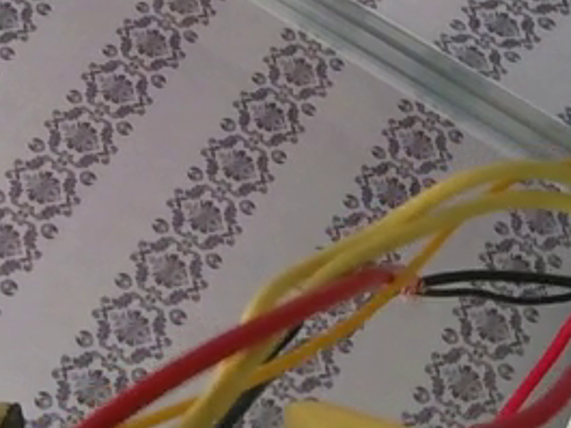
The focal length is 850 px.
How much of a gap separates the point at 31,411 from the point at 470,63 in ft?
1.68

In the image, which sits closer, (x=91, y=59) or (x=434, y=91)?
(x=91, y=59)

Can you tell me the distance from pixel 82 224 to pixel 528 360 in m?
0.41

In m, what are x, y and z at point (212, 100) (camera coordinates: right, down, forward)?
(-0.071, -0.109, 0.806)

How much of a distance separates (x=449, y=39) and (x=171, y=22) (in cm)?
26.6

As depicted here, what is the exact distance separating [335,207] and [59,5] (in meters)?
0.33

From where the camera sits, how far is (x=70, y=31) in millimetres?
789

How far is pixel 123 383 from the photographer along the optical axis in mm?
713

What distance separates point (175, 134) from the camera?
2.583 ft

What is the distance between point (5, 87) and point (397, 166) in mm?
379

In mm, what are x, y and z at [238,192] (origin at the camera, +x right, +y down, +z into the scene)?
(-45, -20, 787)

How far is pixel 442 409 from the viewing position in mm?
776

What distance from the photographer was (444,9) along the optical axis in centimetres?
79.2

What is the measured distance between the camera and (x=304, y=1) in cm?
83.9

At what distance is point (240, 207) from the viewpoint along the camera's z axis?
783 millimetres

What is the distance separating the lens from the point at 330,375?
760mm

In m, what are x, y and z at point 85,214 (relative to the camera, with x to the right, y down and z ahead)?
(-0.179, 0.000, 0.745)

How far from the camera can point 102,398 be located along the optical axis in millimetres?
705

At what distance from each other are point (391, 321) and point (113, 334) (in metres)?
0.25
